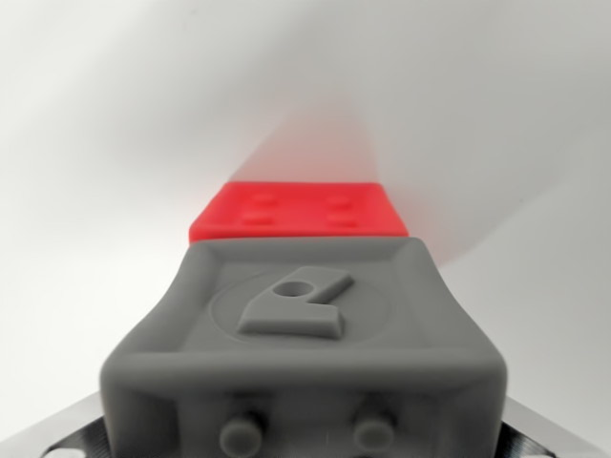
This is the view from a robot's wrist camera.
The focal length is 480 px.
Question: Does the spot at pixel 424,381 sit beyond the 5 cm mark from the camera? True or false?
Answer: True.

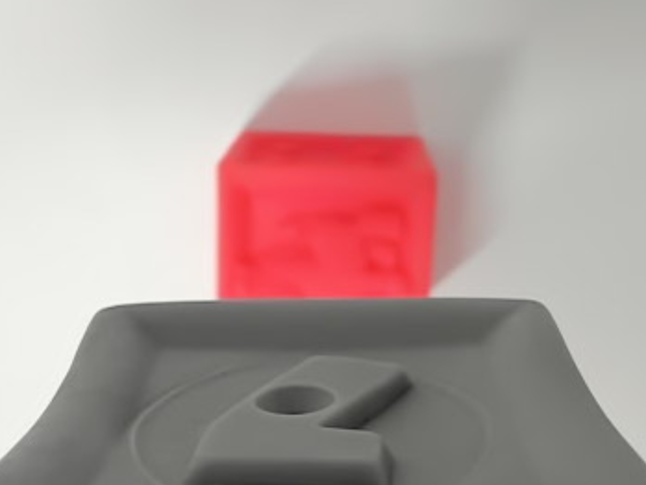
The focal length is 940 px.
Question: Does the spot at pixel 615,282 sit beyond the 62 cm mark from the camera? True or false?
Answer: False.

